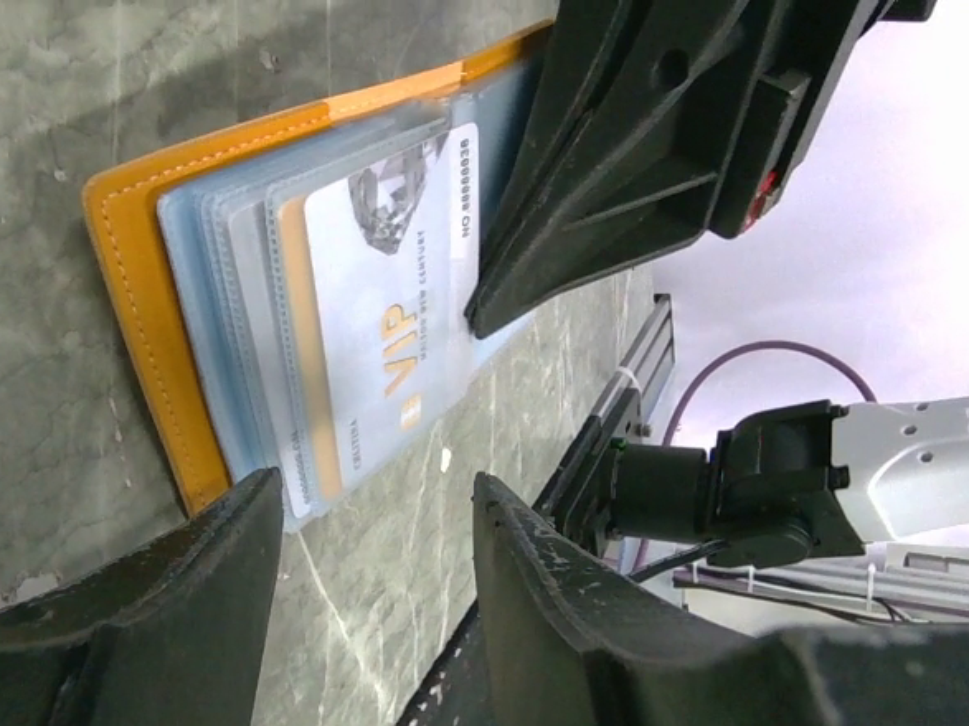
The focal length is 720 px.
if the hand moves 3 inches straight ahead, does it still fall short of the pale credit card seen at <390, 218>
Answer:
Nope.
Could you estimate how far the orange cover seen at <122, 190> is from the fingertips of the gripper in inches? Digits only.
Answer:
2.9
So if I just push forward from here, do I pass within 2 inches of the pale credit card seen at <390, 218>?
Answer:
Yep.
